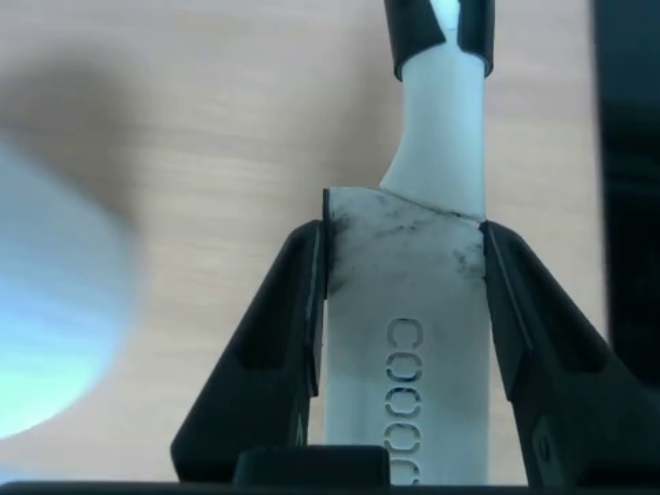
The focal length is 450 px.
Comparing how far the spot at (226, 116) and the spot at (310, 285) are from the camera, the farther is the spot at (226, 116).
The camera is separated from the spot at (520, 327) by 9.1 centimeters.
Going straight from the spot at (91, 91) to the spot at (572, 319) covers 46.8 centimeters.
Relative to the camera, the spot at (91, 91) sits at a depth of 43.5 centimeters.
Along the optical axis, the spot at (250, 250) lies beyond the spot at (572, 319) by 26.2 centimeters.
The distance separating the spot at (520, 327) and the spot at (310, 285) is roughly 4.8 centimeters.
